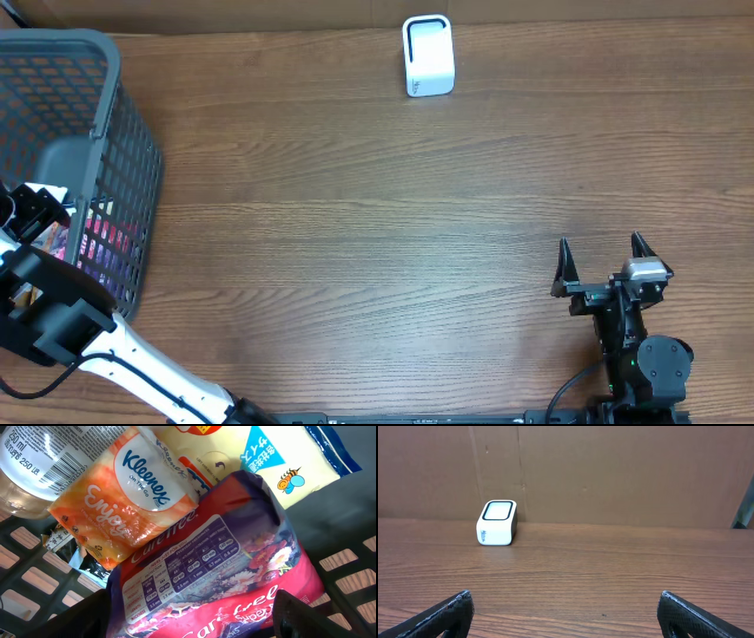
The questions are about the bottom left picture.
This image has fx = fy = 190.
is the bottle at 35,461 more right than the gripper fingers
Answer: Nope
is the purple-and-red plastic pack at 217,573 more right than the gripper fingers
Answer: Yep
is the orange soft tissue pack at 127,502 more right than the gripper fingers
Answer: Nope
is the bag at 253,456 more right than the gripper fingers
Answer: Yep
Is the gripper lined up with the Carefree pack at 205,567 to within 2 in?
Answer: Yep
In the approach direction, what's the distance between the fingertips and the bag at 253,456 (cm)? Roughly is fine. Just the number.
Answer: 6
